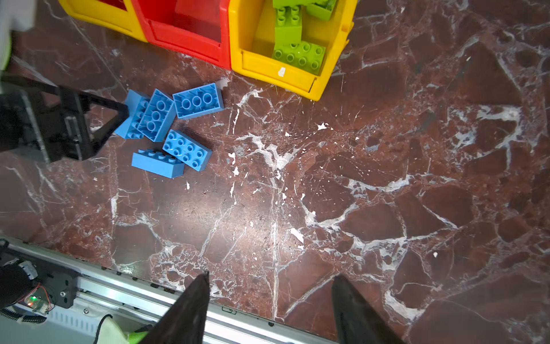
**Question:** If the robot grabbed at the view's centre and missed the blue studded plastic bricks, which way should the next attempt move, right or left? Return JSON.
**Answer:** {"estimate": "left"}

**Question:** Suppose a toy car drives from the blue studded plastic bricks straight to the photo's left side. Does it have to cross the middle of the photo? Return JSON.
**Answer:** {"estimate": "no"}

